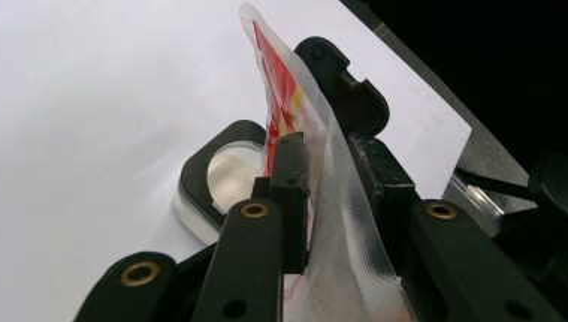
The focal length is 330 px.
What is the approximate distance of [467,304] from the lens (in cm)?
5.1

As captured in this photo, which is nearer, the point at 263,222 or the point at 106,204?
the point at 263,222

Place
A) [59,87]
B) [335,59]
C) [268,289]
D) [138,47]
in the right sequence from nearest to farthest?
1. [268,289]
2. [335,59]
3. [59,87]
4. [138,47]

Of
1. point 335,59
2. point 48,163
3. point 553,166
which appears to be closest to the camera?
point 335,59

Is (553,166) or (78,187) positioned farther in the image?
(553,166)

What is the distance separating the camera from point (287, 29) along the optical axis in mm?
392

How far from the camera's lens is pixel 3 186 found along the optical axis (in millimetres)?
239

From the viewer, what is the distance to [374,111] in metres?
0.191

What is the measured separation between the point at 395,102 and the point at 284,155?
14.06 inches

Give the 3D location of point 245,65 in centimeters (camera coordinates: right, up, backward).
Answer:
(-4.1, 10.4, -35.3)

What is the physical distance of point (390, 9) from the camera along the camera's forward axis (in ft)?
3.536

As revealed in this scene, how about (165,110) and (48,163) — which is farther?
(165,110)

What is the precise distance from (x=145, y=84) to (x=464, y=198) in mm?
1348

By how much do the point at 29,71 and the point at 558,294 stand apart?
1.152ft

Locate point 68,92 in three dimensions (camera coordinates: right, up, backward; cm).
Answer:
(-18.2, 5.8, -27.7)

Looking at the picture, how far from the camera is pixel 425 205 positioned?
0.076 meters

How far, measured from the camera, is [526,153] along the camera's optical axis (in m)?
1.141

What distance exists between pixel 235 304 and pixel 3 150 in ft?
0.919

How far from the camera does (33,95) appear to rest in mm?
266

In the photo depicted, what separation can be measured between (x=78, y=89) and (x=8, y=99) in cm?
4.8

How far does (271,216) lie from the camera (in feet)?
0.242

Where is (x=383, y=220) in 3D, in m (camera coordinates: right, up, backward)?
(0.025, -0.015, -0.081)

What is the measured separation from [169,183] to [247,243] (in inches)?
9.29
